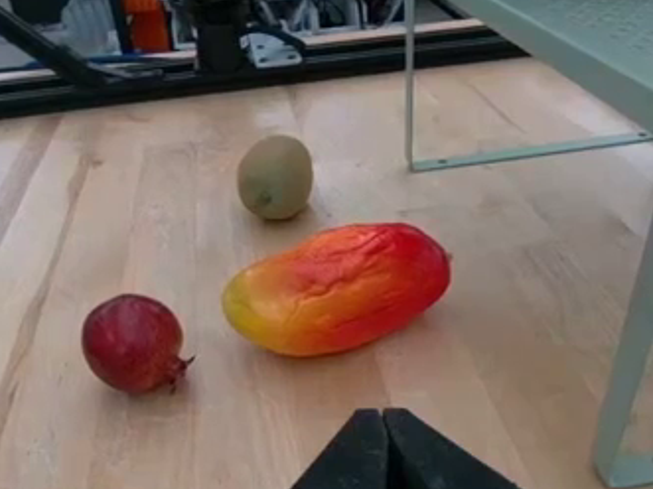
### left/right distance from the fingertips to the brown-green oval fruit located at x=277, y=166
left by 3.9 cm

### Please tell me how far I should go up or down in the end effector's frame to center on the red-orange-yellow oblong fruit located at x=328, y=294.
down by 4.2 cm

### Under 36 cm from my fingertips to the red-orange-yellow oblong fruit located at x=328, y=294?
yes

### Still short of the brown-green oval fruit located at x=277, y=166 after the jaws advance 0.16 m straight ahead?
yes

